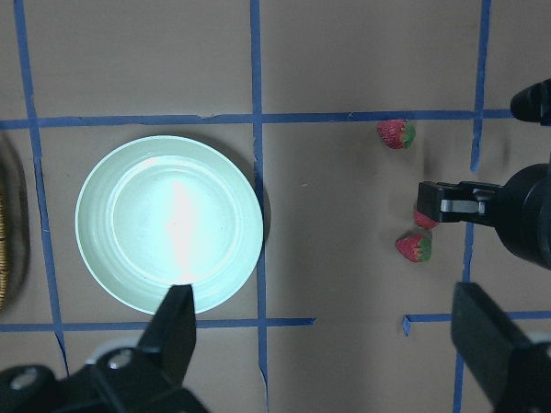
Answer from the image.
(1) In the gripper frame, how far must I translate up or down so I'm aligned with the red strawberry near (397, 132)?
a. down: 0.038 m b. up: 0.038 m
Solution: b
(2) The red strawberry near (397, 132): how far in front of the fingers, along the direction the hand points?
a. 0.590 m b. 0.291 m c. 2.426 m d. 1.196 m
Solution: b
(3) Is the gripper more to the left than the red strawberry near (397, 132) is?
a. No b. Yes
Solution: b
